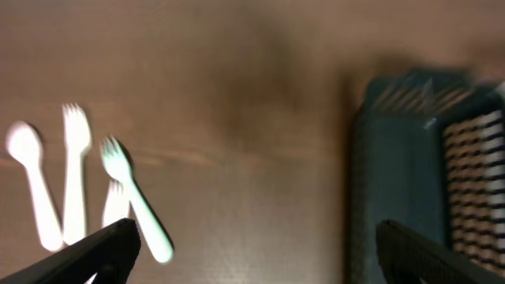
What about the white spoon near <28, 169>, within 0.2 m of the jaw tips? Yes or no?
No
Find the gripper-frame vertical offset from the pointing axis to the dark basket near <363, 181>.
Down 0.085 m
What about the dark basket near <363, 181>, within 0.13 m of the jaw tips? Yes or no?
No
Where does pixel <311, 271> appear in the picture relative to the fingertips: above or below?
Below
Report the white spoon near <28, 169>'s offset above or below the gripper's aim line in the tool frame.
Down 0.094 m
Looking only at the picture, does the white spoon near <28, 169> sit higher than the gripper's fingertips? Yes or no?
Yes
